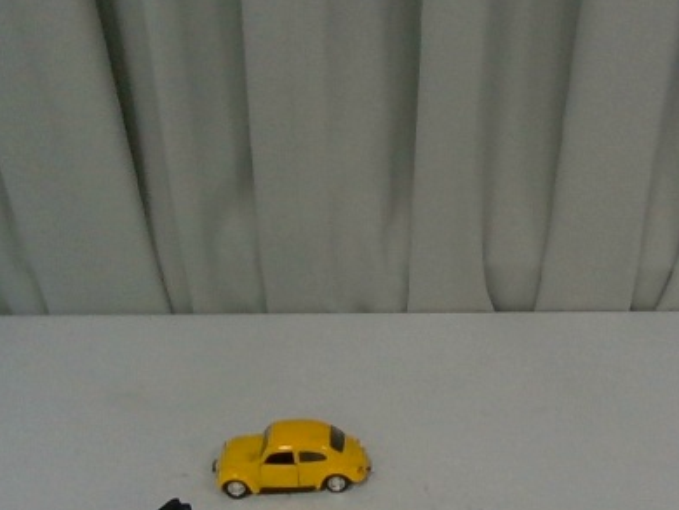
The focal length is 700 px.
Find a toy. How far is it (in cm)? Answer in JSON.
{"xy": [302, 455], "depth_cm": 44.8}
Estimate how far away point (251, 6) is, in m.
0.51
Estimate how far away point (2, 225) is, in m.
0.62
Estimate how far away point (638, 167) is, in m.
0.58
